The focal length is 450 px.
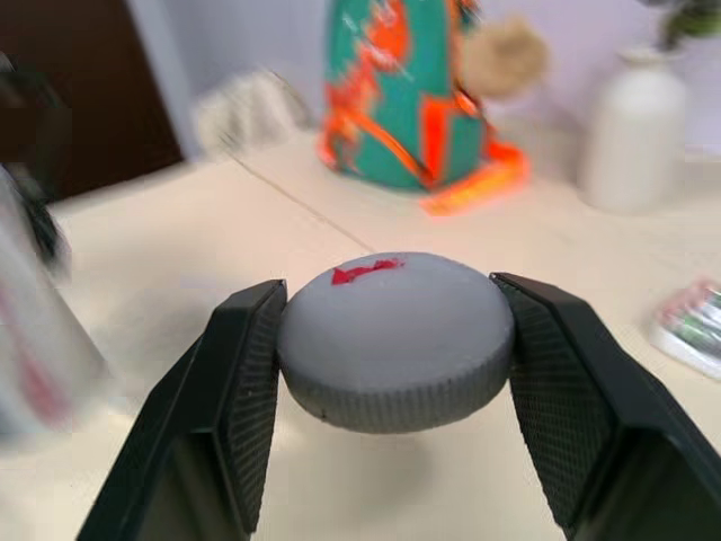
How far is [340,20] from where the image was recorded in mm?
564

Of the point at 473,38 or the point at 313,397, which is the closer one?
the point at 313,397

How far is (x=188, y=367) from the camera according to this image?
2.59 inches

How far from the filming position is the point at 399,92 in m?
0.491

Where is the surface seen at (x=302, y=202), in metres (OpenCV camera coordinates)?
(-0.068, -0.085, 0.556)

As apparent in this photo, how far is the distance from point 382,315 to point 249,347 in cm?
2.8

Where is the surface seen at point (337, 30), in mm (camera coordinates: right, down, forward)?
(-25, -311, 572)

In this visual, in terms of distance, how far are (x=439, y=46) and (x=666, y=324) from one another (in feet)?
1.073

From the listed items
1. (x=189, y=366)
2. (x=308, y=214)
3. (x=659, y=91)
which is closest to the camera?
(x=189, y=366)

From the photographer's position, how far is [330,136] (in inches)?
23.20

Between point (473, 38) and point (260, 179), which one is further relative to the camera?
point (260, 179)

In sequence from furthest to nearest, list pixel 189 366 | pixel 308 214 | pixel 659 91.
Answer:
1. pixel 308 214
2. pixel 659 91
3. pixel 189 366

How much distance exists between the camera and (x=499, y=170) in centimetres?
51.5

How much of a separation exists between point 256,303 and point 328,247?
379 mm

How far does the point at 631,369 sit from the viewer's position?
0.207ft

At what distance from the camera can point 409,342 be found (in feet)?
0.260

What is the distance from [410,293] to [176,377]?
4.7 cm

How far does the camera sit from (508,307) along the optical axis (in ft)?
0.295

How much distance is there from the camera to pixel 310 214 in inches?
20.66

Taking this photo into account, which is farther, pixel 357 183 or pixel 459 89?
pixel 357 183

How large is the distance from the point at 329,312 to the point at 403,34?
47.3 centimetres

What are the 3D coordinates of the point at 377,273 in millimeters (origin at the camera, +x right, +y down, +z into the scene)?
(5, 1, 101)
